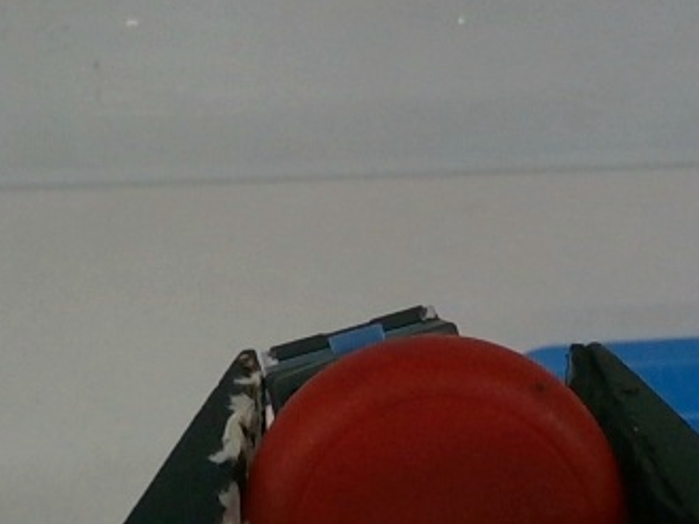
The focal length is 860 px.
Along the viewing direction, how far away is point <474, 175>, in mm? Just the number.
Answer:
518
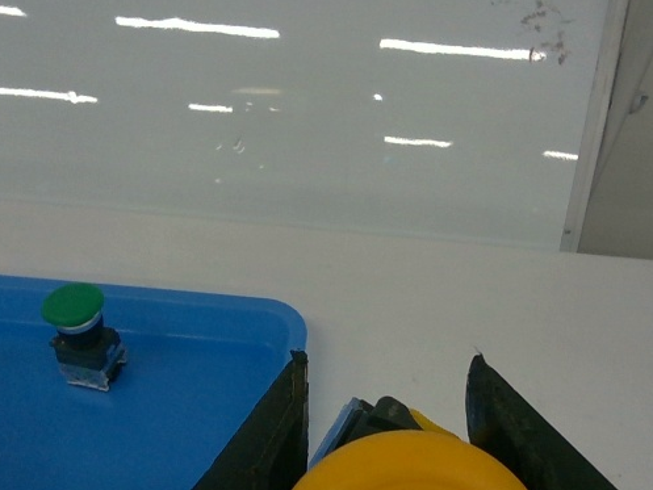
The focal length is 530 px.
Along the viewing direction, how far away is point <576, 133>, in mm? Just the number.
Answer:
540
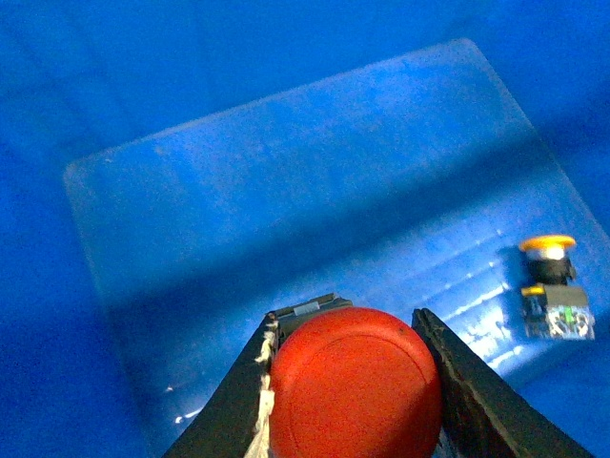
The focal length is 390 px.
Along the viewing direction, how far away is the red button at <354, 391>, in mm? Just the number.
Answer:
75
